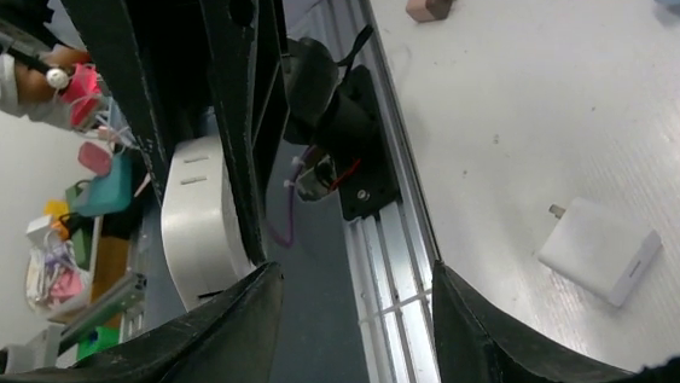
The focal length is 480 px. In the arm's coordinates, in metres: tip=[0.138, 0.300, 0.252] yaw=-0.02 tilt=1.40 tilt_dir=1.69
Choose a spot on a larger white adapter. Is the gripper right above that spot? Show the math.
Larger white adapter: pixel (208, 259)
Spot straight below the gripper: (597, 368)
Offset right in the picture ~ -0.014 m
Offset up in the picture ~ -0.005 m, after correcting for the viewing angle (in raw pixels, the point is above the landing spot)
Picture right, in the arm's axes = (cos(yaw), sin(yaw)) = (cos(-0.02), sin(-0.02)) = (1.000, -0.020)
Picture up, in the arm's axes = (-sin(yaw), cos(yaw)) = (0.020, 1.000)
Move = offset right * picture right + offset up * picture up = -0.014 * (1.000, -0.020) + (-0.005) * (0.020, 1.000) = (-0.014, -0.005) m
New position = tip + move = (0.138, 0.300) + (-0.014, -0.005) = (0.124, 0.295) m
Distance to move = sqrt((-0.014)**2 + (-0.005)**2) = 0.015 m
Lined up (within 0.02 m)? 0.015 < 0.02, so yes
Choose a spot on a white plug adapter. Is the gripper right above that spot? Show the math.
White plug adapter: pixel (599, 249)
Spot straight below the gripper: (597, 368)
Offset right in the picture ~ 0.026 m
Offset up in the picture ~ 0.070 m
Picture right, in the arm's axes = (cos(yaw), sin(yaw)) = (cos(-0.02), sin(-0.02)) = (1.000, -0.020)
Picture up, in the arm's axes = (-sin(yaw), cos(yaw)) = (0.020, 1.000)
Move = offset right * picture right + offset up * picture up = 0.026 * (1.000, -0.020) + 0.070 * (0.020, 1.000) = (0.027, 0.069) m
New position = tip + move = (0.138, 0.300) + (0.027, 0.069) = (0.165, 0.369) m
Distance to move = sqrt(0.027**2 + 0.069**2) = 0.074 m
Lined up (within 0.02 m)? 0.074 >= 0.02, so no
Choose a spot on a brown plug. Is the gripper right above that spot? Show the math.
Brown plug: pixel (430, 1)
Spot straight below the gripper: (597, 368)
Offset right in the picture ~ -0.085 m
Offset up in the picture ~ 0.390 m
Picture right, in the arm's axes = (cos(yaw), sin(yaw)) = (cos(-0.02), sin(-0.02)) = (1.000, -0.020)
Picture up, in the arm's axes = (-sin(yaw), cos(yaw)) = (0.020, 1.000)
Move = offset right * picture right + offset up * picture up = -0.085 * (1.000, -0.020) + 0.390 * (0.020, 1.000) = (-0.077, 0.392) m
New position = tip + move = (0.138, 0.300) + (-0.077, 0.392) = (0.061, 0.692) m
Distance to move = sqrt((-0.077)**2 + 0.392**2) = 0.399 m
Lined up (within 0.02 m)? 0.399 >= 0.02, so no
